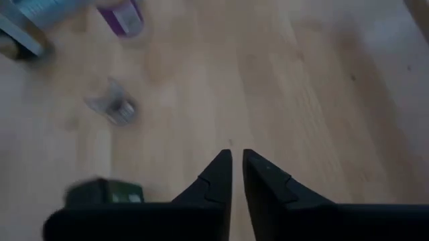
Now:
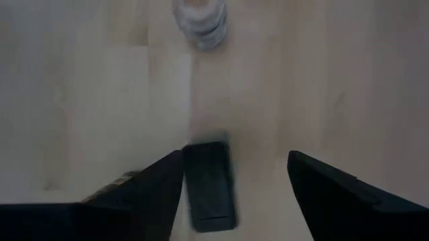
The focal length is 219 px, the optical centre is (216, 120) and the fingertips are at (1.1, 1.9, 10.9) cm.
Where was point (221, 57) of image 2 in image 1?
[134, 128]
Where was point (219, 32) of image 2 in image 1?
[125, 109]
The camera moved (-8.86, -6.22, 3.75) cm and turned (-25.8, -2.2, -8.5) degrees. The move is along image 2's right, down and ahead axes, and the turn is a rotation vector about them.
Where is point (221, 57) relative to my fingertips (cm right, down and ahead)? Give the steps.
In image 1: (134, 128)
Lens distortion: small
Corrected for the turn = (134, 128) rotated by (25.8, 2.2, 8.5) degrees = (143, 11)
Shift in x = 143 - 221 = -78 px
Pixels from centre = 143 - 216 = -73 px
Depth = (focal length * move right - pixels from centre * move ahead) / shift = (219 * (-8.86) - (-73) * 3.75) / (-78) = (-1940.34 - (-273.75)) / (-78) = -1666.59 / (-78) = 21.4 cm
Right of the camera = (x - centre x) * depth / focal length = (221 - 216) * 21.4 / 219 = 0.5 cm
Down from the camera = (y - centre y) * depth / focal length = (57 - 120) * 21.4 / 219 = -6.2 cm
From the fingertips = (right, down, depth) - fingertips = (0.5, -6.2, 21.4) - (1.1, 1.9, 10.9) = (-0.6, -8.1, 10.5) cm
Is that point where the fingertips would close? no
